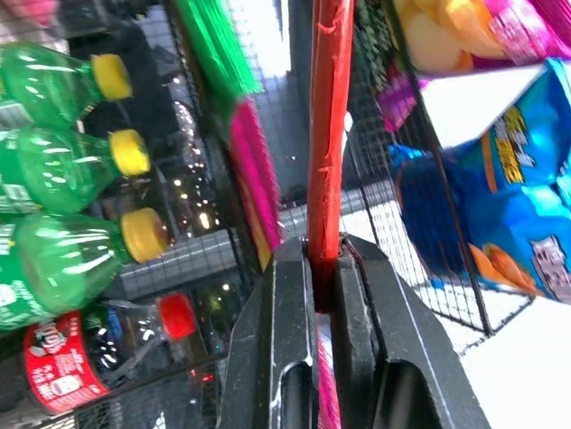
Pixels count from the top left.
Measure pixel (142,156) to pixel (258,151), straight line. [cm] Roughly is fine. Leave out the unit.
15
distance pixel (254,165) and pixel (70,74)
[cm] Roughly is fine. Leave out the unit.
20
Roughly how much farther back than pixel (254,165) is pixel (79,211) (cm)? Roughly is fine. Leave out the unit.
10
